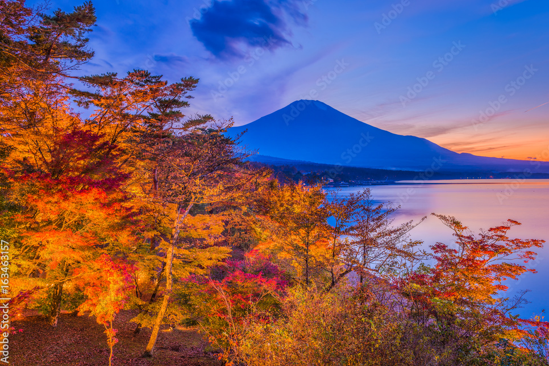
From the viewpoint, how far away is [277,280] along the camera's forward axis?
11.2m

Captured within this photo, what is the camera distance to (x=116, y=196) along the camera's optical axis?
8753mm

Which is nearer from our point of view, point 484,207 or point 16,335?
point 16,335

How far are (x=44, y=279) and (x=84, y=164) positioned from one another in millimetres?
3785

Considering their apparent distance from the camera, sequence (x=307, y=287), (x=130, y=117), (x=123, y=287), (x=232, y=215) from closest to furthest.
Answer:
(x=307, y=287) < (x=123, y=287) < (x=130, y=117) < (x=232, y=215)

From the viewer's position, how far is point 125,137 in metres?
12.6

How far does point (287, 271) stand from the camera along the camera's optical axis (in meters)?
13.1

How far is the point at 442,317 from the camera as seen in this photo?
5.54 metres

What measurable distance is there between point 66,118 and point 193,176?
5.58 m

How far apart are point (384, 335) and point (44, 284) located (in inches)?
369

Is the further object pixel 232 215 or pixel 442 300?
pixel 232 215

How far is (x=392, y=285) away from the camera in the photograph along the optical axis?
876cm

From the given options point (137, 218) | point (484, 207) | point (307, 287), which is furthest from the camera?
point (484, 207)

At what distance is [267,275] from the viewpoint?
538 inches

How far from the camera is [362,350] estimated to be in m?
4.09

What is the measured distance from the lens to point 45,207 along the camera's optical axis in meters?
7.17

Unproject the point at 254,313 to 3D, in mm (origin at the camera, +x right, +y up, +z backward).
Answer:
(-648, -4313, -8548)

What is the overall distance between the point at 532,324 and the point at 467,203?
7773 cm

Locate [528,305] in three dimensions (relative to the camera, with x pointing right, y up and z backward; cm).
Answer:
(1775, -858, -1806)

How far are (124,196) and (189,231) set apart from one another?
2945mm

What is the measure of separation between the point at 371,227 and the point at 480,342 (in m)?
5.92

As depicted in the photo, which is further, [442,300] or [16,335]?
[16,335]

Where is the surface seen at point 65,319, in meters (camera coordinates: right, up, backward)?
(-8.91, -5.83, -11.13)
